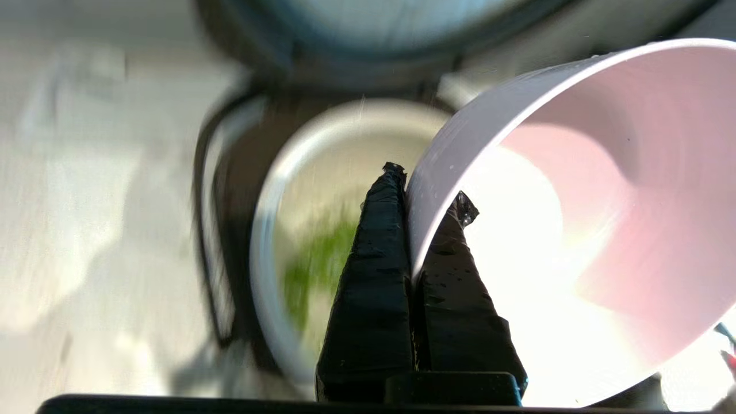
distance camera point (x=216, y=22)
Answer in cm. 37.6 cm
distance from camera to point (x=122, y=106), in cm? 38.3 cm
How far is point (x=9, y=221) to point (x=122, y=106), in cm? 14.7 cm
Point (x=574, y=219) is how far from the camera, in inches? 6.9 in
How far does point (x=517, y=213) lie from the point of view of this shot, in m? 0.173 m
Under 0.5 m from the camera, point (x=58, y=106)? yes
